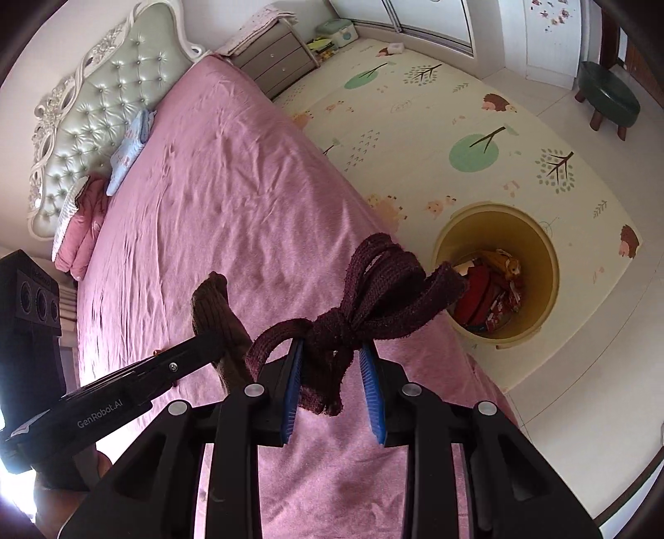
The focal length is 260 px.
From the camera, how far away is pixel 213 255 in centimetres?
37.7

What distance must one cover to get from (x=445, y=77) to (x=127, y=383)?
138.6 cm

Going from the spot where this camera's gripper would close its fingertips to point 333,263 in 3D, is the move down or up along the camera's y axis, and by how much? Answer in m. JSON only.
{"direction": "up", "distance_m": 0.053}

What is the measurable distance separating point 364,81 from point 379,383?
142.2 centimetres

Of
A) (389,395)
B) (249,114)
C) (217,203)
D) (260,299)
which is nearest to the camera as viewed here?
(389,395)

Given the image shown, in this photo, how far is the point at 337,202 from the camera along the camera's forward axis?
0.31m

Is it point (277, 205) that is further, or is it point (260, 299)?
point (277, 205)

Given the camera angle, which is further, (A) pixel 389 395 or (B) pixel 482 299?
(B) pixel 482 299

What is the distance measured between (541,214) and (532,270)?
0.963 feet

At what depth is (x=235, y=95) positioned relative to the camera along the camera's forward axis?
1.713 feet

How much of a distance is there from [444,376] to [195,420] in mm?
212

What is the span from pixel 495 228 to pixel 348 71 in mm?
1255

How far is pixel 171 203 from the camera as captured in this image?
1.669 feet

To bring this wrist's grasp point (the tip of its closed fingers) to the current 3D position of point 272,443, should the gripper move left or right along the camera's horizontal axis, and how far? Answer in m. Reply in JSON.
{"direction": "left", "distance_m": 0.019}

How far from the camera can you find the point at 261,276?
1.071 ft

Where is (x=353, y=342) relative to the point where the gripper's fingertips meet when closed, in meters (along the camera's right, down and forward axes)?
(0.009, -0.009, -0.020)

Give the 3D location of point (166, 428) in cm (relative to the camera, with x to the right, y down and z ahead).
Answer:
(-4.8, 4.4, 5.4)

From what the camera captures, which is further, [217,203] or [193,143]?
[193,143]

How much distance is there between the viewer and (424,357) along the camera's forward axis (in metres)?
0.22

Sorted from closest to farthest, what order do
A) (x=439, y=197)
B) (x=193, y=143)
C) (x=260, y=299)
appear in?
1. (x=260, y=299)
2. (x=193, y=143)
3. (x=439, y=197)

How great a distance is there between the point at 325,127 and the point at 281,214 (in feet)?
3.07

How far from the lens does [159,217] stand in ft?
1.71

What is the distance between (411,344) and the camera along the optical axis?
22.5 cm

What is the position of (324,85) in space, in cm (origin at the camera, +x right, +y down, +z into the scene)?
(-3.5, -109.4, 113.8)

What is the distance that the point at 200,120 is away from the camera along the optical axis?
0.59 meters

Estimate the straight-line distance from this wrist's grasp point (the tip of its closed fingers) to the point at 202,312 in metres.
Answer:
0.10

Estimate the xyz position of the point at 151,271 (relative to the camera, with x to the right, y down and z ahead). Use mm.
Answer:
(-421, -17, 491)
